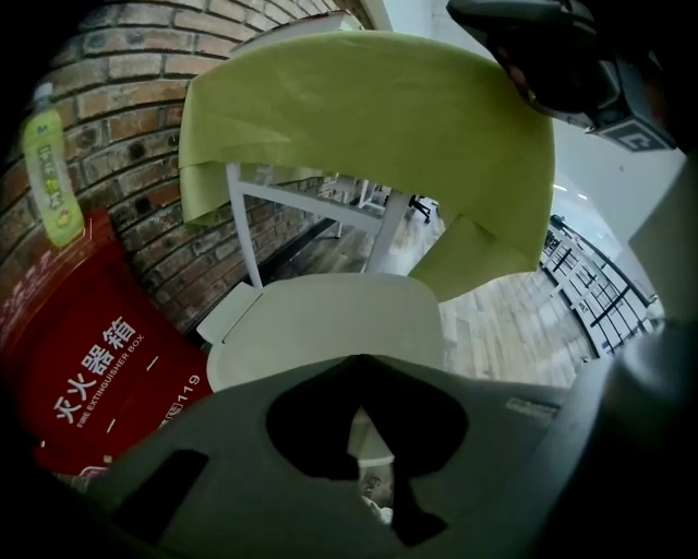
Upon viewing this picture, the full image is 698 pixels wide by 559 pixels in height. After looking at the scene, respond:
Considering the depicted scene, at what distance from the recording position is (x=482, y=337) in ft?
2.52

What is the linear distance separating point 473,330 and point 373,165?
102.1 centimetres

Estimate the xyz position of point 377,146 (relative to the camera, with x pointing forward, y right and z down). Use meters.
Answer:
(0.157, 0.029, -0.147)

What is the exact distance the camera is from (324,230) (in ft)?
3.84

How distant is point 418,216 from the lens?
1.87 metres

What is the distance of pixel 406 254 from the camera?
1.20 metres

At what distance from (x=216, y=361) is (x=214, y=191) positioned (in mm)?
387

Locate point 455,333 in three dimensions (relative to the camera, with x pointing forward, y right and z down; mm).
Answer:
(763, 545, 300)

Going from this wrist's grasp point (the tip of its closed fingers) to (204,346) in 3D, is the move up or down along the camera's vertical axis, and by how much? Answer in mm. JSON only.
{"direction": "down", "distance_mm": 207}

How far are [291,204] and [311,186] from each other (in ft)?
2.13

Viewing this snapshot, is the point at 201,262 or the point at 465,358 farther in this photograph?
the point at 465,358

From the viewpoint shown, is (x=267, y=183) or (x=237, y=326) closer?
(x=237, y=326)

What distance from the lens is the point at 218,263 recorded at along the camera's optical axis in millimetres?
465

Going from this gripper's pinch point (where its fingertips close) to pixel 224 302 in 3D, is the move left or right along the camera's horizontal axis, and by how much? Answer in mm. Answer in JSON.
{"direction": "left", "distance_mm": 198}

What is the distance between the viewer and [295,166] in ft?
0.65

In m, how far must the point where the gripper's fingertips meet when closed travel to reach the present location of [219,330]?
0.20

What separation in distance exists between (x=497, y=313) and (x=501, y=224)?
4.015 feet

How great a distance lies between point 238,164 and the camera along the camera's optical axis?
0.839 ft

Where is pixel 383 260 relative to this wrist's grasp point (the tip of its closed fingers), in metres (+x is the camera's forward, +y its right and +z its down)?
(0.176, 0.047, -0.083)

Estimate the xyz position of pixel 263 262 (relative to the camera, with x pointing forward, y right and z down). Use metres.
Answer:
(0.698, -0.406, -0.065)

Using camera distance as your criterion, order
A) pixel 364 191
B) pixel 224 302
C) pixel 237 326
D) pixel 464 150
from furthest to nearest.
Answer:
pixel 364 191, pixel 224 302, pixel 237 326, pixel 464 150

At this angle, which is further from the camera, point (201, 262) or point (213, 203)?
point (201, 262)

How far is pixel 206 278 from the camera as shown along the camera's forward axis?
1.431 ft

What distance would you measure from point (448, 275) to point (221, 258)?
63.4 centimetres

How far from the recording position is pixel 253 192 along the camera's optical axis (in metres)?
0.28

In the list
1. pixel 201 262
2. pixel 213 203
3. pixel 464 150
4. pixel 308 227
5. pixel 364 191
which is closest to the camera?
pixel 464 150
